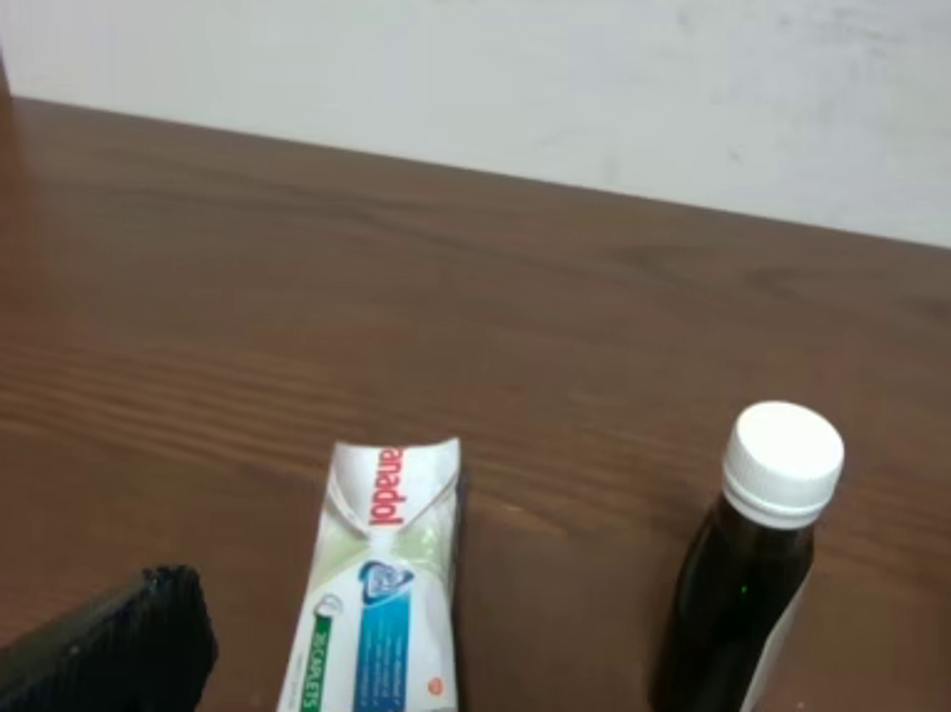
camera view, up or down, to get the fingers pointed at the white Panadol box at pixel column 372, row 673
(A) down
(B) up
=> A
Does the dark bottle lie on the left-hand or right-hand side of the gripper?
(A) left
(B) right
=> B
How far does the TCP still need to travel forward to reach the level of the white cap?
(A) 4.9 centimetres
(B) 10.6 centimetres
=> B
how far is the white Panadol box in front of gripper along the direction its pointing
(A) 9.3 centimetres
(B) 2.9 centimetres
(C) 5.2 centimetres
=> A
Which direction and how far sideways to align the fingertips with the white Panadol box?
(A) 5.8 centimetres to the right
(B) 5.8 centimetres to the left
=> B
